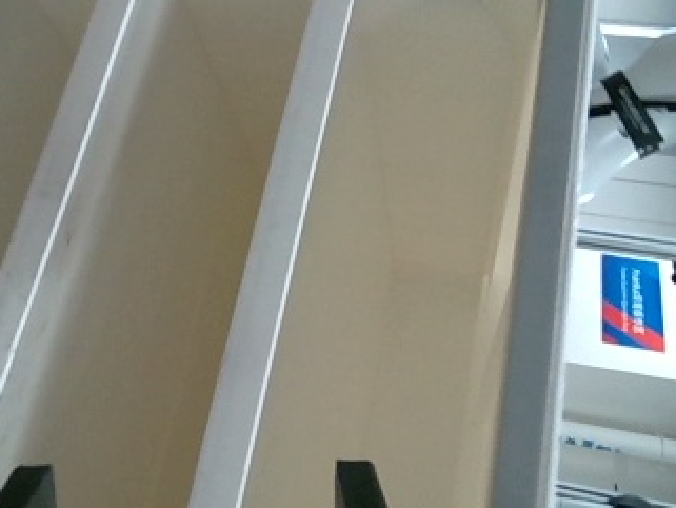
> Of the spot at [304, 336] and the spot at [192, 114], which has the smaller depth?
the spot at [304, 336]
> Which object lies further away from the lens, the spot at [300, 302] or the spot at [481, 3]?
the spot at [481, 3]
> Find the depth of the spot at [295, 477].
21.7 cm
> Tell me the distance from the viewpoint to the spot at [531, 420].
18.4 cm
> How much distance separates the camera from the spot at [264, 258]?
20.5 cm
> How far would I have to move to get from the spot at [300, 302] to the spot at [192, 114] in a straight line?
9.3 cm
